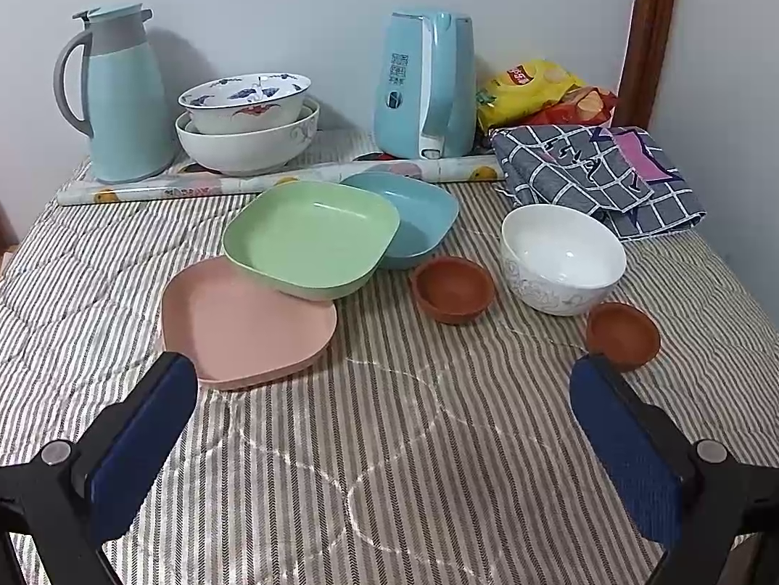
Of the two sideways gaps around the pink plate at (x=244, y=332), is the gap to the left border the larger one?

no

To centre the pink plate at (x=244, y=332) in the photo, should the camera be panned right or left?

left

